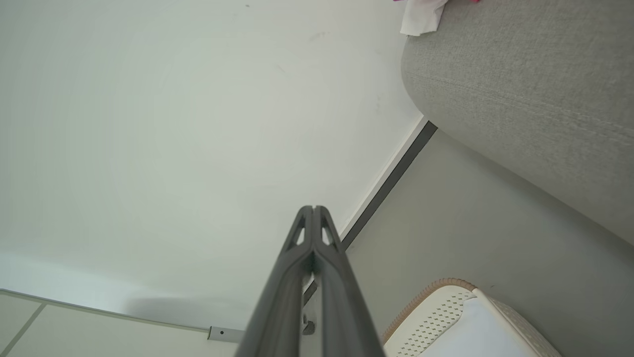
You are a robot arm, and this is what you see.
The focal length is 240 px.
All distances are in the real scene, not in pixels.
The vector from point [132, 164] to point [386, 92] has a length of twenty-eight inches.
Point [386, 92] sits twenty-five inches from the camera.
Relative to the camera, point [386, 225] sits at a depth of thirty-one inches.
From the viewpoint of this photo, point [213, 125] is twenty-five inches away.
